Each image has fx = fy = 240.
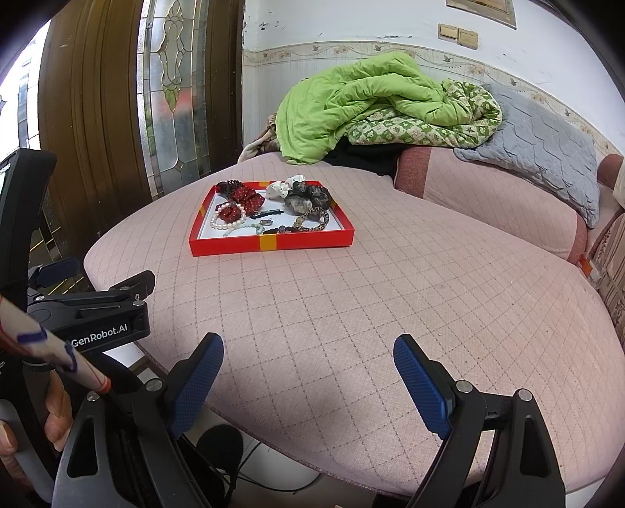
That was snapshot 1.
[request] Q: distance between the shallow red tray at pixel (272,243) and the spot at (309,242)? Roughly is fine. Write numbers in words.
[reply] Six centimetres
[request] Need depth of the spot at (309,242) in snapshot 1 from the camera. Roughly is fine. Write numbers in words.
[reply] Thirty-eight centimetres
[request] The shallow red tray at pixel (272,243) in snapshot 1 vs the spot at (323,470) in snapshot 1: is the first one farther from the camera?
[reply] Yep
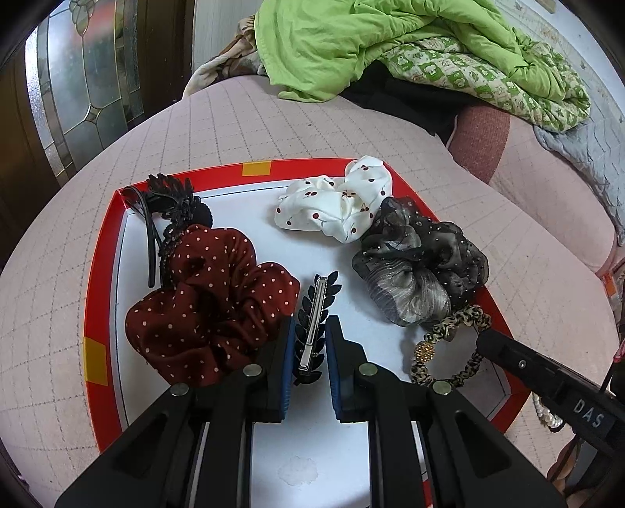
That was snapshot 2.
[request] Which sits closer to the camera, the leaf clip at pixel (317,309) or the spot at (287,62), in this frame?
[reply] The leaf clip at pixel (317,309)
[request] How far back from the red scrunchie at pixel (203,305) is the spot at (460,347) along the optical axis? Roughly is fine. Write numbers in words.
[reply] Five centimetres
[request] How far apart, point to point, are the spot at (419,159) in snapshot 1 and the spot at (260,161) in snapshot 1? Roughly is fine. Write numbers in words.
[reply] Fifty-four centimetres
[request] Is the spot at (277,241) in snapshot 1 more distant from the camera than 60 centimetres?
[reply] Nope
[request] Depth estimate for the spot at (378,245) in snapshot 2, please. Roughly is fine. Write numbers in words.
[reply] Fourteen centimetres
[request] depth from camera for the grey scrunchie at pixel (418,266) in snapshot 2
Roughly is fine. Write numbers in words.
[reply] Fourteen centimetres
